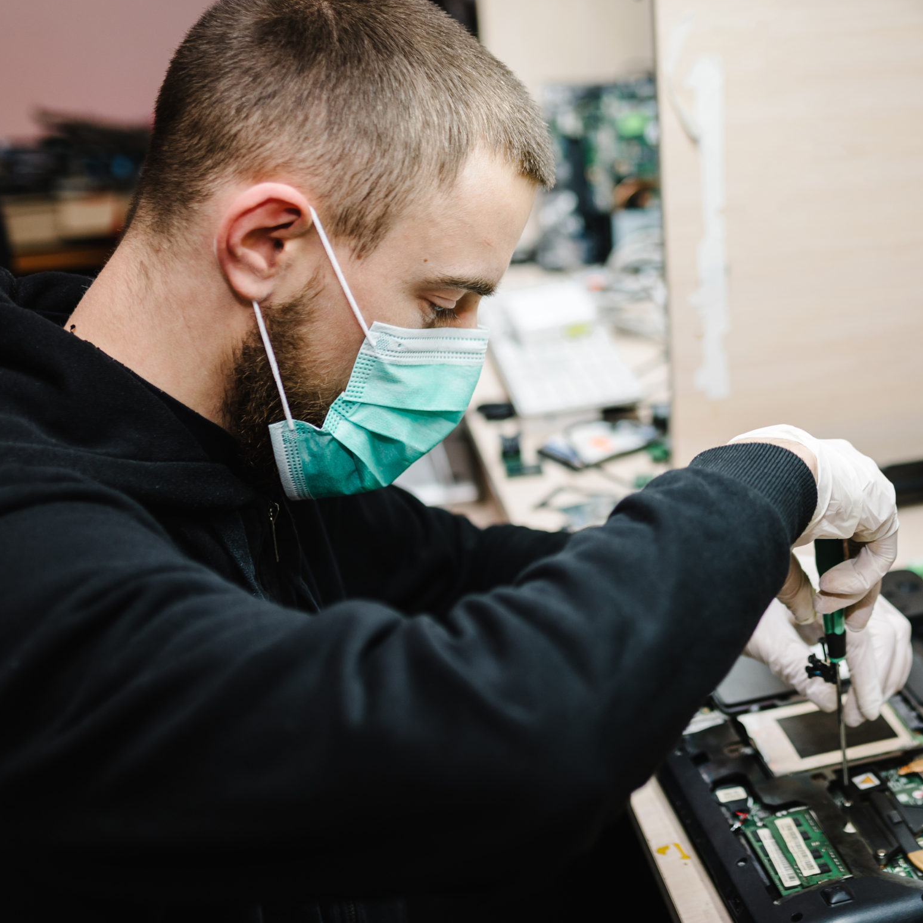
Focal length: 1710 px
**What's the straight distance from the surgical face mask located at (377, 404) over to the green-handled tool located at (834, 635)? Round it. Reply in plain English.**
Around 26 cm.

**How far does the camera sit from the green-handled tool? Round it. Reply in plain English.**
87 cm, roughly.

